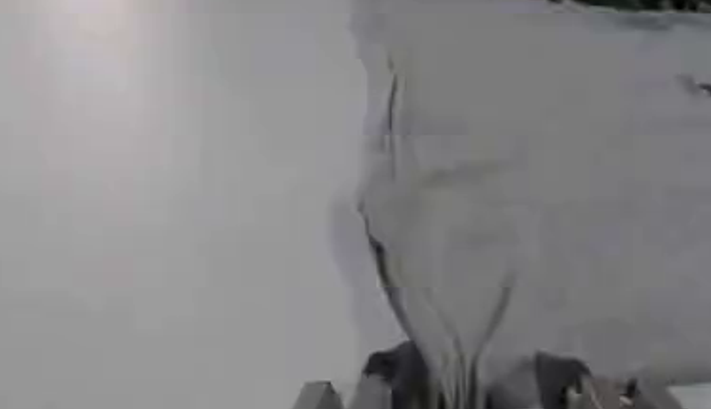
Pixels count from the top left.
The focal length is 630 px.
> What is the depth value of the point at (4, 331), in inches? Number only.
9.6
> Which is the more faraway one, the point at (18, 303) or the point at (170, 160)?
point at (170, 160)
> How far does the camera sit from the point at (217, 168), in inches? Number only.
13.0
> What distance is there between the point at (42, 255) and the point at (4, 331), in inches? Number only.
1.6
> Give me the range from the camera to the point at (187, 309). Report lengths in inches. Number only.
10.1
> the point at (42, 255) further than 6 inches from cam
yep
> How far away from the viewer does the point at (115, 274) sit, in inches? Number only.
10.6
